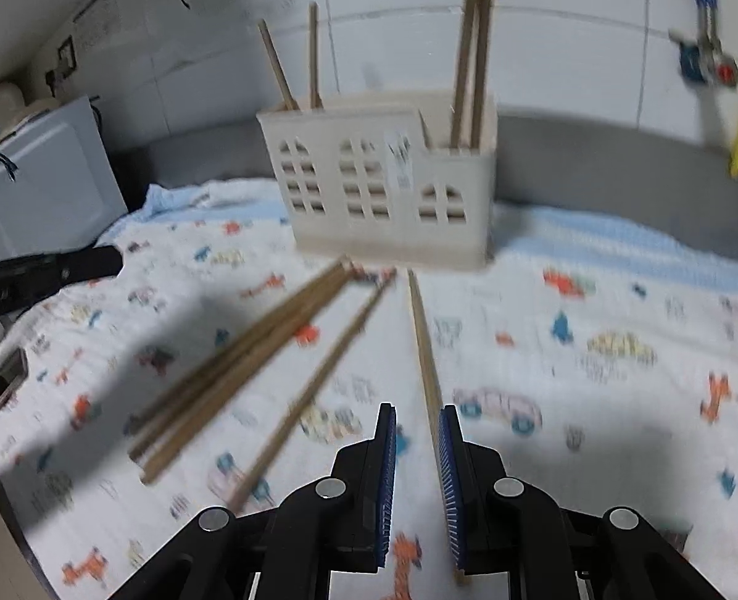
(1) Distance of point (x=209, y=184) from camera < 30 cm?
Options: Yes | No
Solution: No
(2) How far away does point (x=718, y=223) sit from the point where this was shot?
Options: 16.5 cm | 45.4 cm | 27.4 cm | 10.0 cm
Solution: 27.4 cm
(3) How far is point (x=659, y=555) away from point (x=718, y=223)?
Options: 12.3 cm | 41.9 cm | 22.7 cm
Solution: 41.9 cm
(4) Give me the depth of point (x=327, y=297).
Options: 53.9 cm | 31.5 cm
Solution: 31.5 cm
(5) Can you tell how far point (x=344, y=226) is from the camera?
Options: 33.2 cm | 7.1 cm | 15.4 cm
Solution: 33.2 cm
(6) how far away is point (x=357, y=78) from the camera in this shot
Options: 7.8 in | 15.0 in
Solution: 15.0 in
